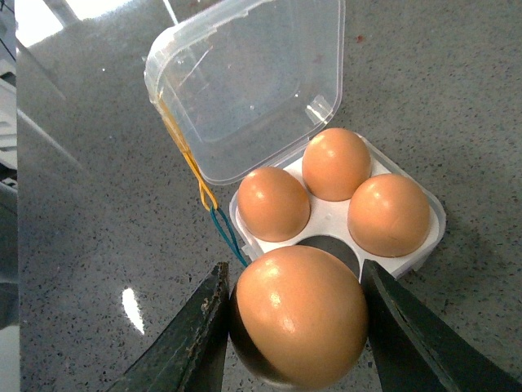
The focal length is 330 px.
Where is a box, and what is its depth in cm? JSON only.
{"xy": [209, 77], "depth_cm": 17.7}
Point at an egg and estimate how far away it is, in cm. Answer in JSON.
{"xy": [299, 322], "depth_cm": 7.9}
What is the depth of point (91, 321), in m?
0.227
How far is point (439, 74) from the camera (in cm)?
27.9
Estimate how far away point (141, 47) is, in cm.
44.1
